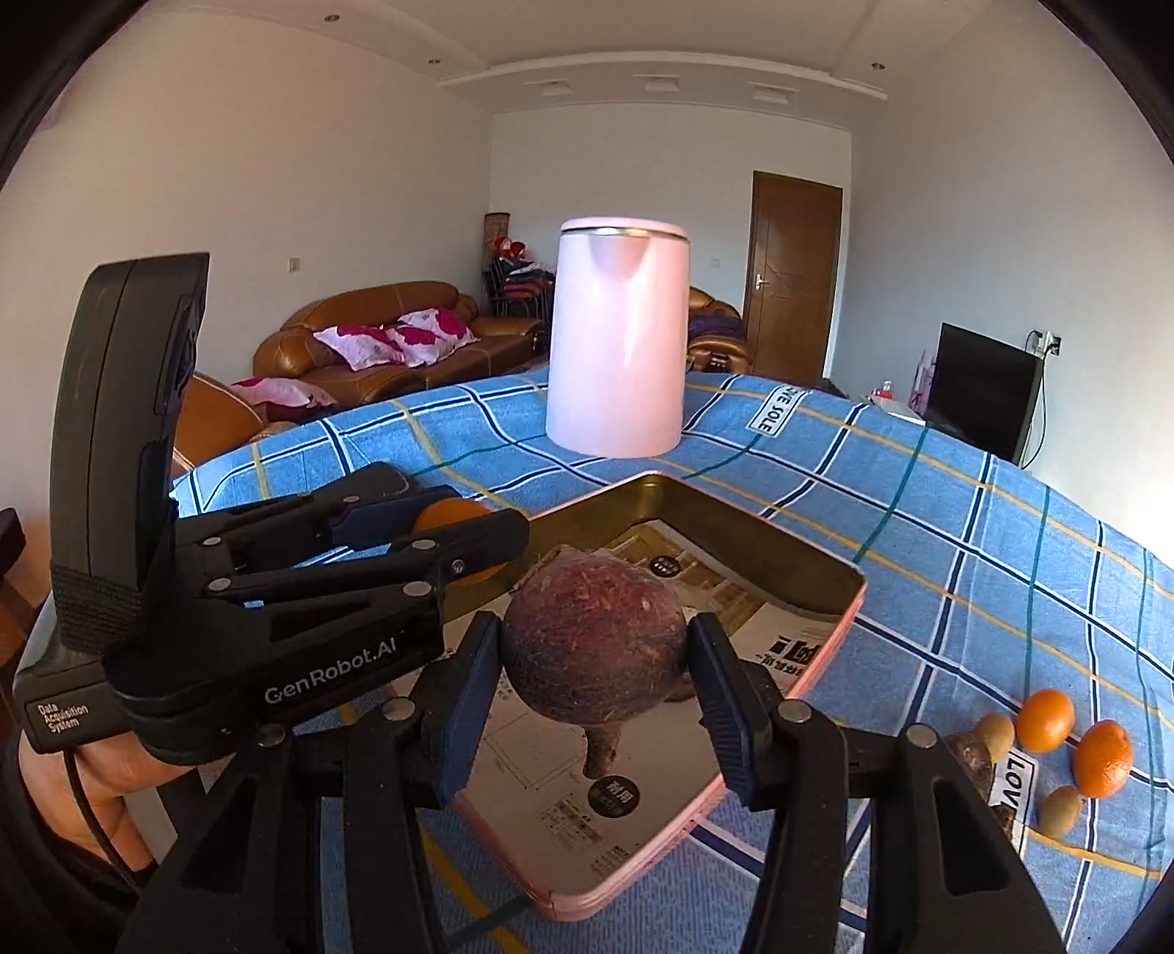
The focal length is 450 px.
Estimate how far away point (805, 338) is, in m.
3.85
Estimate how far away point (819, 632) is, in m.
0.21
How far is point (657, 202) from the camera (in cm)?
348.2
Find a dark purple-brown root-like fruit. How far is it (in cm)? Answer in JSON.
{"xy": [593, 647], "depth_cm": 9.7}
